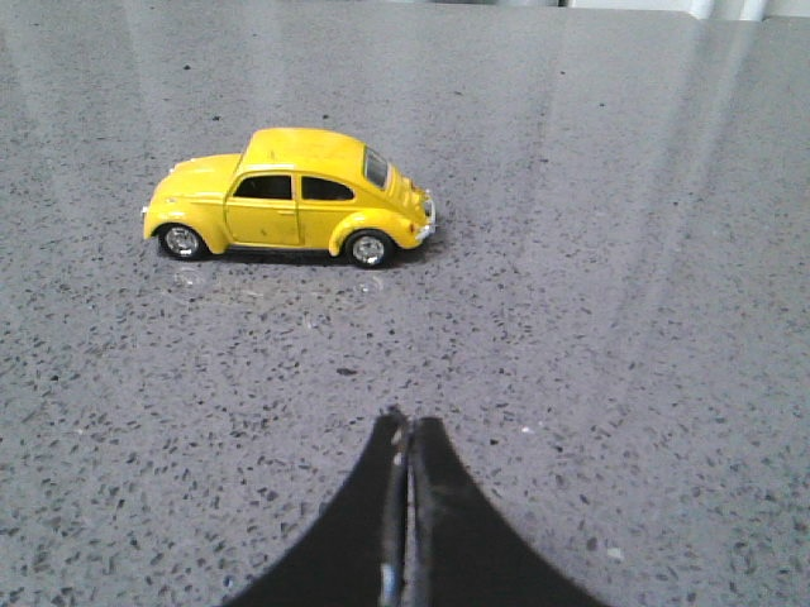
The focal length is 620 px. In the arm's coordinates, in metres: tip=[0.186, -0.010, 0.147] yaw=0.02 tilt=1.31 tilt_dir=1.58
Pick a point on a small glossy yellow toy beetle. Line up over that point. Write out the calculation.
Small glossy yellow toy beetle: pixel (305, 189)
Spot straight below the gripper: (411, 565)
Gap right in the image ≈ -0.035 m
Gap up in the image ≈ 0.123 m
Image right, in the arm's axes = (cos(yaw), sin(yaw)) = (cos(0.02), sin(0.02)) = (1.000, 0.020)
Image up, in the arm's axes = (-sin(yaw), cos(yaw)) = (-0.020, 1.000)
Move = gap right × image right + gap up × image up = -0.035 × (1.000, 0.020) + 0.123 × (-0.020, 1.000) = (-0.037, 0.122) m
Target = tip + move = (0.186, -0.010) + (-0.037, 0.122) = (0.149, 0.112) m
Length of the move = √((-0.037)² + 0.122²) = 0.127 m
Lined up already (within 0.02 m)? 0.127 ≥ 0.02, so no
